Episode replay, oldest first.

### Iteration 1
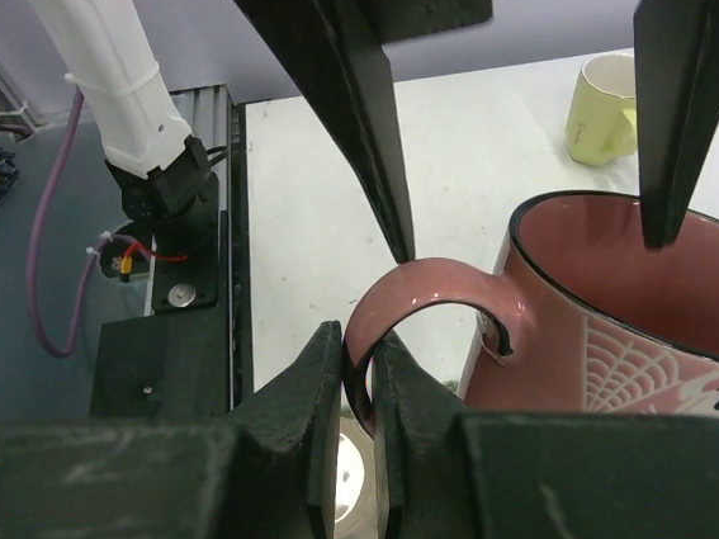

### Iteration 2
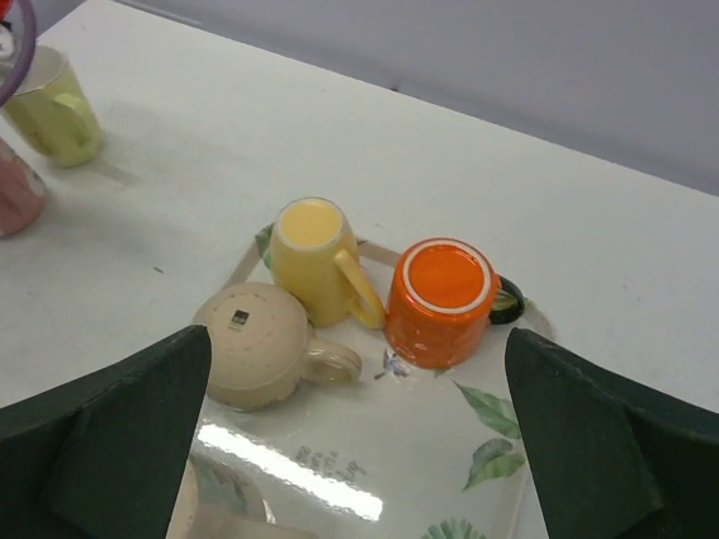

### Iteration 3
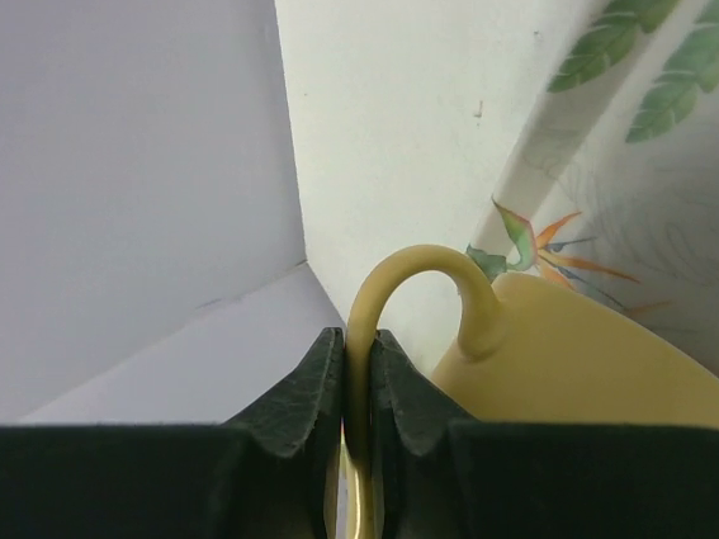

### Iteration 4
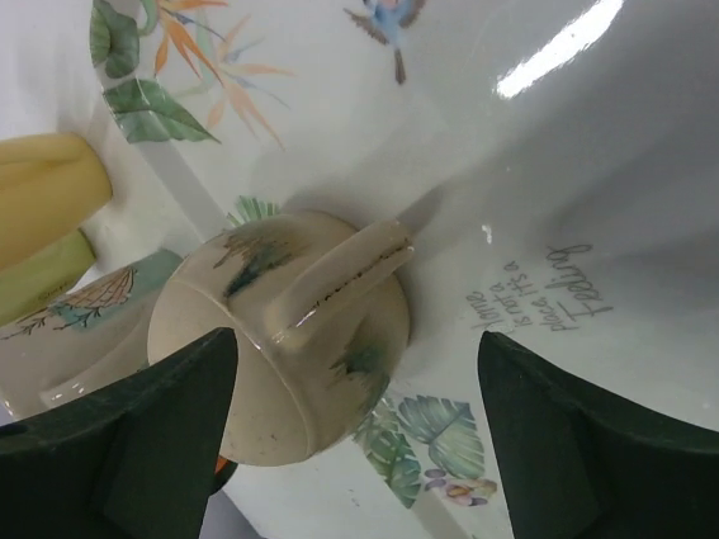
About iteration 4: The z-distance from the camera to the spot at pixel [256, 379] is 170 mm.
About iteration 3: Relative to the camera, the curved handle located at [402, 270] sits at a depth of 140 mm.
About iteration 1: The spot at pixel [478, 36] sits 751 mm from the camera.
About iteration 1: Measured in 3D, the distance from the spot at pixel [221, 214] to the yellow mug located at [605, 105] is 453 mm.
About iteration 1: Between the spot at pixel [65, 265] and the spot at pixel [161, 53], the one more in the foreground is the spot at pixel [65, 265].
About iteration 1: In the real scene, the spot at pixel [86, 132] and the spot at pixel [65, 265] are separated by 242 mm, point to point.
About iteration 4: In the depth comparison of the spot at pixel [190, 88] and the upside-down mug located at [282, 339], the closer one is the upside-down mug located at [282, 339].
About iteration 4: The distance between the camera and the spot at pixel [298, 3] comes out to 176 mm.
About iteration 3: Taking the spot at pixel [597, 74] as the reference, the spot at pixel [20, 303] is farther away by 392 mm.
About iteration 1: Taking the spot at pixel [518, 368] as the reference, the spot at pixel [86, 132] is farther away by 597 mm.
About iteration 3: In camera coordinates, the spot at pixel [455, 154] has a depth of 233 mm.
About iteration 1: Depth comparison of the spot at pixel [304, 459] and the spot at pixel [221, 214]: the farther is the spot at pixel [221, 214].
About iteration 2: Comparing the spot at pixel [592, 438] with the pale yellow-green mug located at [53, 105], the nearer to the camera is the spot at pixel [592, 438].
